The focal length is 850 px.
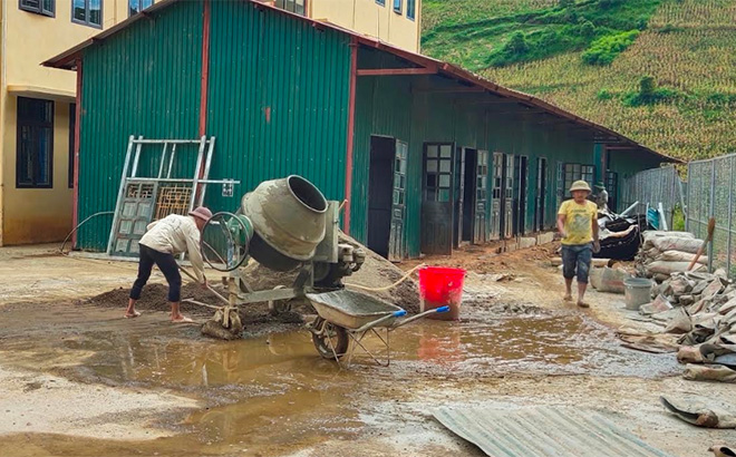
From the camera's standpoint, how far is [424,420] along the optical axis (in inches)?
241

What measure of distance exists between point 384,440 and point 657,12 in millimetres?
68261

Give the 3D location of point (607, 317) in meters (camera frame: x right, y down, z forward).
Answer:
(3.21, 1.19, 11.43)

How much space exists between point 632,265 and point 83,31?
525 inches

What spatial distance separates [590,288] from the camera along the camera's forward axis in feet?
47.2

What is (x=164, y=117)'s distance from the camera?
53.4 ft

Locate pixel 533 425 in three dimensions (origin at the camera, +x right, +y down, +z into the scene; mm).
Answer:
(1152, 1369, 5930)

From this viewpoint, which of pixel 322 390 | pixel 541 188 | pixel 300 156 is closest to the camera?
pixel 322 390

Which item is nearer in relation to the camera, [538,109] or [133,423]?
[133,423]

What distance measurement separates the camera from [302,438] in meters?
5.64

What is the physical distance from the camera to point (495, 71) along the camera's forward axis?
2395 inches

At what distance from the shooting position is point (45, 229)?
18938 millimetres

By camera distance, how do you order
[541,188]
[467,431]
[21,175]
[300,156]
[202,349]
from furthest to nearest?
[541,188]
[21,175]
[300,156]
[202,349]
[467,431]

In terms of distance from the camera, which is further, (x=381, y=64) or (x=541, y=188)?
(x=541, y=188)

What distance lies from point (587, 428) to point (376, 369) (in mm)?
2433

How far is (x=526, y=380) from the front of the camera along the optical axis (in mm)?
7578

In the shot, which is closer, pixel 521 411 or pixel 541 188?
pixel 521 411

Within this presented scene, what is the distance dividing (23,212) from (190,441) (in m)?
14.4

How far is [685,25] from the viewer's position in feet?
210

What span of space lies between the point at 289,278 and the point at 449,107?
406 inches

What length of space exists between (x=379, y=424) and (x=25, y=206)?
47.6 ft

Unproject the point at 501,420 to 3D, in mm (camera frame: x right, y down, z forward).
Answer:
(938, 1354, 6000)

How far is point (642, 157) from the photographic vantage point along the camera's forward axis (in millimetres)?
40250
